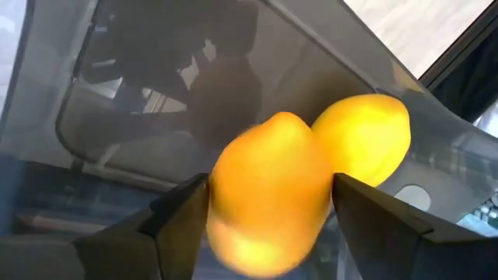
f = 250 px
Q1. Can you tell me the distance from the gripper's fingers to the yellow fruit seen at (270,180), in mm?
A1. About 17 millimeters.

